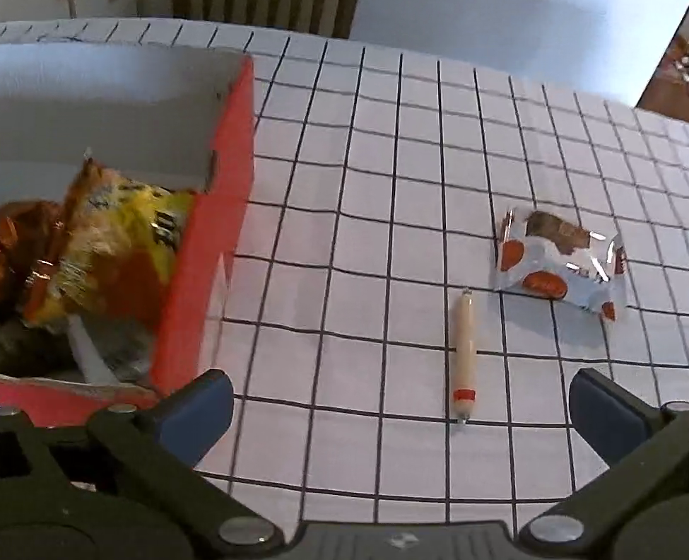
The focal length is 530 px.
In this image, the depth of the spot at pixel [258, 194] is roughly 363 millimeters.
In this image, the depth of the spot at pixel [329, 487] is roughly 257 millimeters.
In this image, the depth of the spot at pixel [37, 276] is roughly 220 millimeters.
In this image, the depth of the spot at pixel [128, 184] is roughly 236 millimeters.
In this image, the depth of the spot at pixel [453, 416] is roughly 286 millimeters.
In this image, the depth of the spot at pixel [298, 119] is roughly 413 millimeters.
